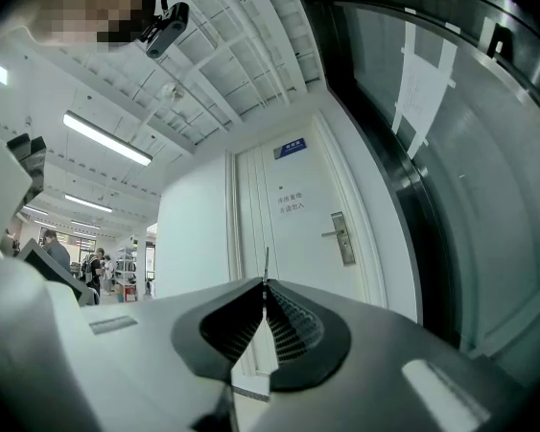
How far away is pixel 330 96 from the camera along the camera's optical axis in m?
1.046

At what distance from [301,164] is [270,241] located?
63.8 centimetres

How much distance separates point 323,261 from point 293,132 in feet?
3.559

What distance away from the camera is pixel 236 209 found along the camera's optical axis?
123.7 centimetres

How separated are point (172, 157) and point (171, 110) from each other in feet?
3.009

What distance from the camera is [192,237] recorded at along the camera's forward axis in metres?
1.423

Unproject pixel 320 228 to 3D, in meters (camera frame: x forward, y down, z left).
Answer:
(0.917, 0.086, -0.332)

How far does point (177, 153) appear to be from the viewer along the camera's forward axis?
6.483 ft

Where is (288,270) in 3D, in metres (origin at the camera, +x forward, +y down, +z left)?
(0.955, 0.370, -0.123)

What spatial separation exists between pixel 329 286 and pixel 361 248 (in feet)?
0.993

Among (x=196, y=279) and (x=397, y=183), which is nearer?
(x=397, y=183)

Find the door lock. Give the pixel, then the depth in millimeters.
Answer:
(342,237), 834 millimeters

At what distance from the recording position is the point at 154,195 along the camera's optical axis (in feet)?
10.015

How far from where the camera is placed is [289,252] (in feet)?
3.213

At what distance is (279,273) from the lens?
0.978 m

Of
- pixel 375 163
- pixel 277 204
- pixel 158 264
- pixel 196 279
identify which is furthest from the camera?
pixel 158 264

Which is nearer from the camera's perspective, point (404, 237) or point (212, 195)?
point (404, 237)

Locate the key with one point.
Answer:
(266,265)

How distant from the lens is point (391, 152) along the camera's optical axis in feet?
2.214
